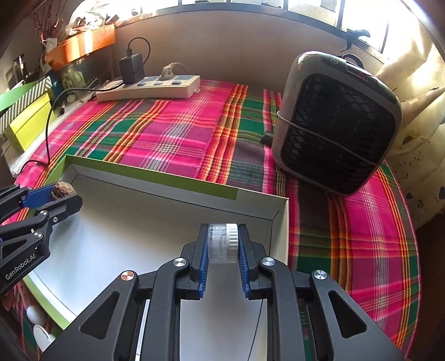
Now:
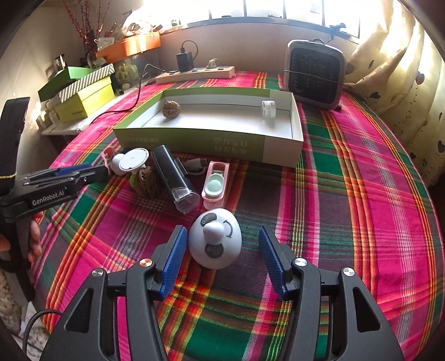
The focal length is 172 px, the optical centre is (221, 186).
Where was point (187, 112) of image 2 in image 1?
[93, 211]
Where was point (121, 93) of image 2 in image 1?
[62, 112]
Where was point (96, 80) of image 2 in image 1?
[29, 103]
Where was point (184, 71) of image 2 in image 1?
[129, 83]
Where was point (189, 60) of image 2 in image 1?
[135, 68]
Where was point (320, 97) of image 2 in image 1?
[335, 181]
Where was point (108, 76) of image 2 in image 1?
[44, 95]
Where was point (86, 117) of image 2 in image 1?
[23, 151]
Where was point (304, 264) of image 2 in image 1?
on the gripper
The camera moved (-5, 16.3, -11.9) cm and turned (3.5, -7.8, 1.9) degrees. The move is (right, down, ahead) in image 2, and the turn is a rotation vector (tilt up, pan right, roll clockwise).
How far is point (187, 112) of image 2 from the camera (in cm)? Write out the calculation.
Match in image 1: (93, 211)
Lens distortion: too large to triangulate
Depth by eye ~ 27.0 cm
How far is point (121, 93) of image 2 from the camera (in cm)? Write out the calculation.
Match in image 1: (62, 112)
Lens distortion: too large to triangulate
Depth by eye ~ 47.3 cm
